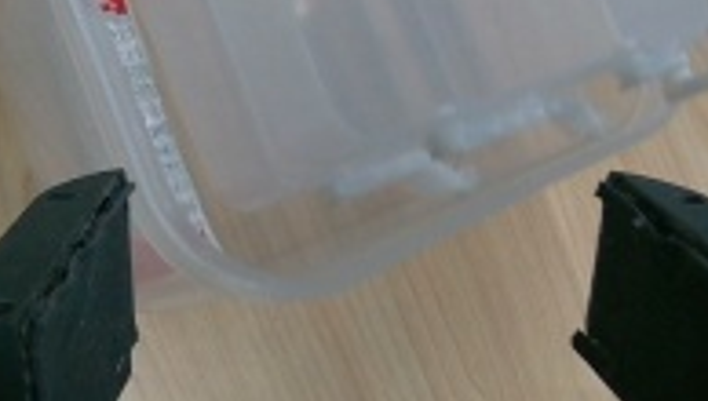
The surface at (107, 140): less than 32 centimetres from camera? yep
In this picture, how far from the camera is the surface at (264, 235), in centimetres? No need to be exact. Looks like 28 centimetres.
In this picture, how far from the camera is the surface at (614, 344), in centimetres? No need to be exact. It's 10 centimetres away.
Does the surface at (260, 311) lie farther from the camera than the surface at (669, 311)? yep
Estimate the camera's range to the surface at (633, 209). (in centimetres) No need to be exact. Roughly 10 centimetres.
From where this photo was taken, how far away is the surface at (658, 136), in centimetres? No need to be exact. Somewhere near 41 centimetres.
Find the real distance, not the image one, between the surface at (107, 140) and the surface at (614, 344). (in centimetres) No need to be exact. Looks like 11 centimetres.
